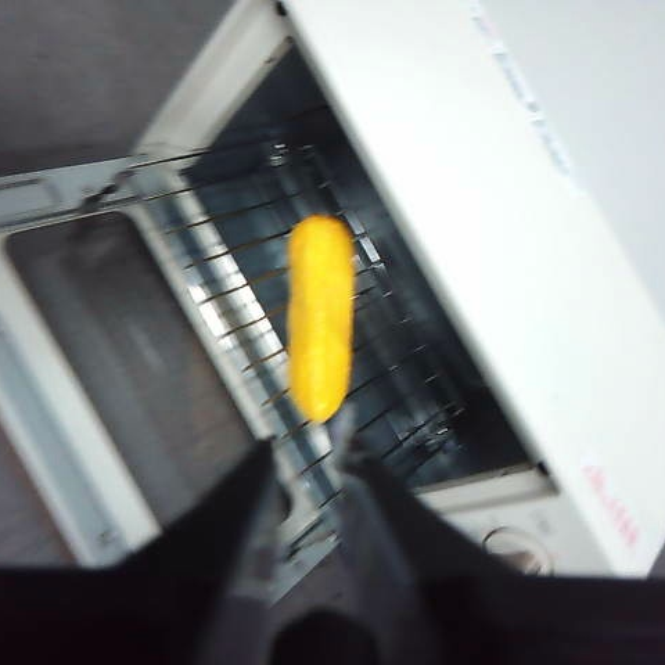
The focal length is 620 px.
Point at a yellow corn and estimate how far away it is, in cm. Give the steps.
Position in the image: (320, 245)
Edge pixels: (321, 215), (321, 421)
Size in pixels = 421 - 215 = 206 px
Actual size ~ 12.8 cm
Distance from the camera = focal length * actual size / size in pixels = 620 * 12.8 / 206 = 38.5 cm
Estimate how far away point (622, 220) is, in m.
0.671
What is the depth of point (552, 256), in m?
0.377
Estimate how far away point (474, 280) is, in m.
0.314
